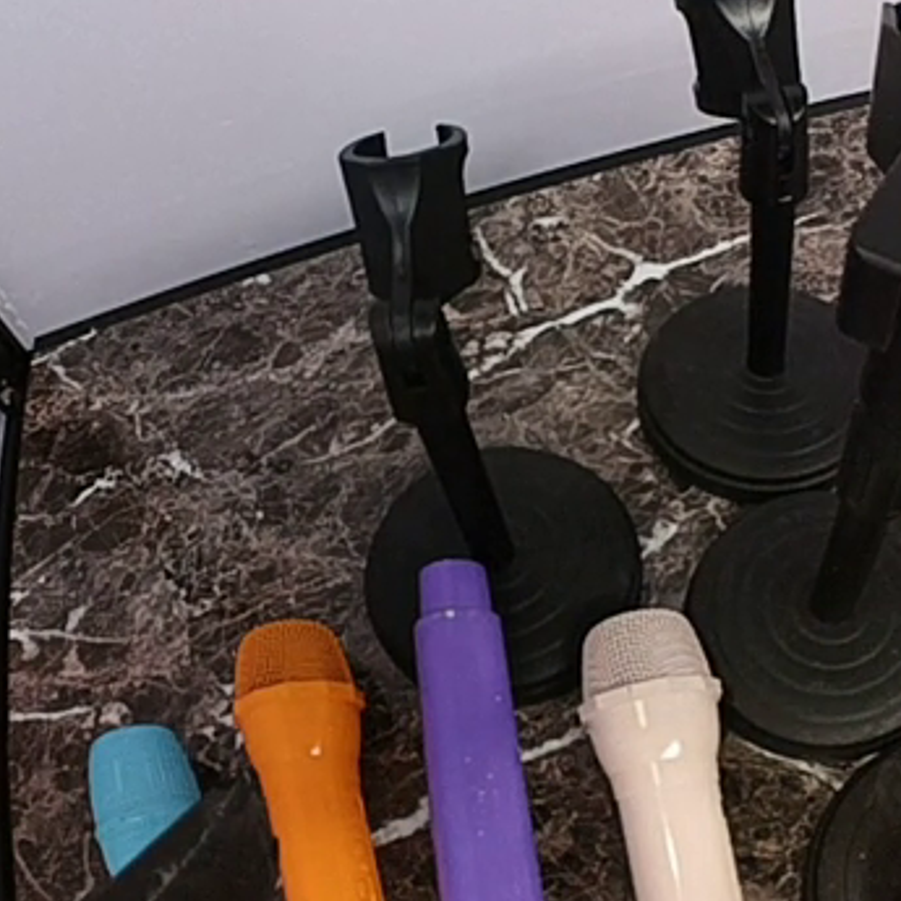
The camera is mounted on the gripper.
tool tip to the stand located at <826, 612> along axis ... 18 cm
end effector advance needed to reach the orange microphone located at <299, 703> ... 15 cm
the beige microphone located at <648, 685> left or right of hand ... Right
gripper lateral delta to the orange microphone located at <299, 703> ... Left: 9 cm
the beige microphone located at <648, 685> ahead of fingertips along the approach axis ... 15 cm
lateral correction for the stand located at <826, 612> ... Right
